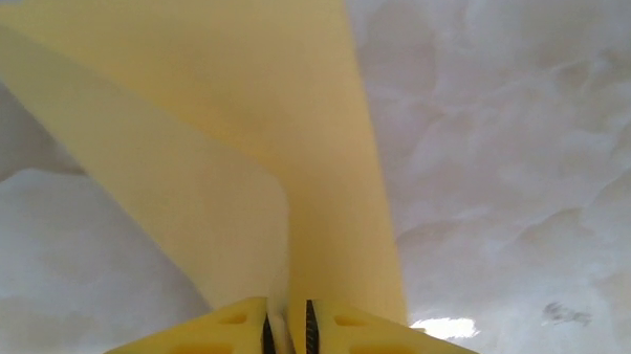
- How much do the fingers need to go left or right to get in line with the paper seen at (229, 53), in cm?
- left 1.6 cm
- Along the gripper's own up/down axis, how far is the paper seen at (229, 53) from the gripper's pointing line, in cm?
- up 5.2 cm
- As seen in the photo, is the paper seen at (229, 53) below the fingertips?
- no
